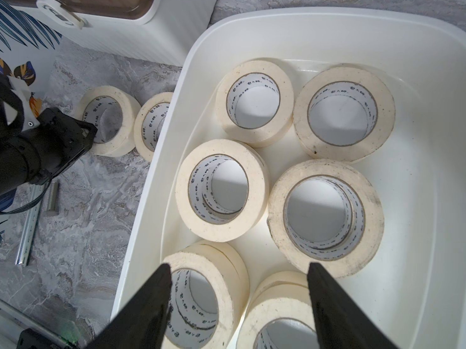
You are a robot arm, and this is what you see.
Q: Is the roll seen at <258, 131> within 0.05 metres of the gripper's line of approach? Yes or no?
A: yes
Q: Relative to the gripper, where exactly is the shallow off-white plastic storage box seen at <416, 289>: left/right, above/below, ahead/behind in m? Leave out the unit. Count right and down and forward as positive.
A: (0.19, 0.13, 0.08)
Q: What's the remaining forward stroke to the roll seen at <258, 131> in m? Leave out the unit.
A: 0.22
